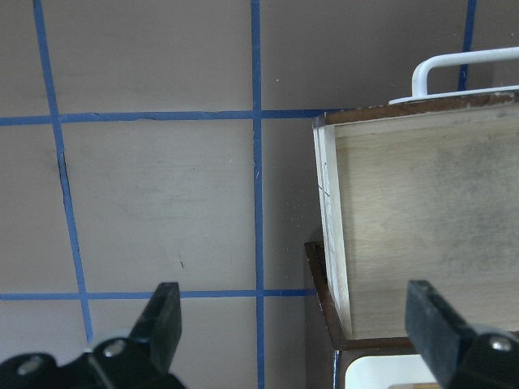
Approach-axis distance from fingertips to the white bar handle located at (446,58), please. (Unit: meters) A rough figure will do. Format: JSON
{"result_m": 0.17}

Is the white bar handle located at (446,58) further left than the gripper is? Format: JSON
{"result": false}

